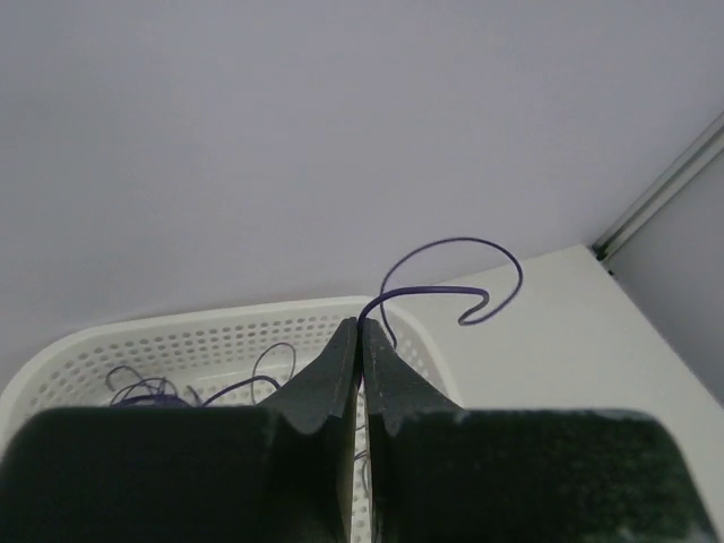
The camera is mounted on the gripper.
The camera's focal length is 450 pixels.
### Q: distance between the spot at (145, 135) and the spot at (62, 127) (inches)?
1.6

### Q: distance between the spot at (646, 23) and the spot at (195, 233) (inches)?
15.5

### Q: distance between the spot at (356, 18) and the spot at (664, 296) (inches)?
25.7

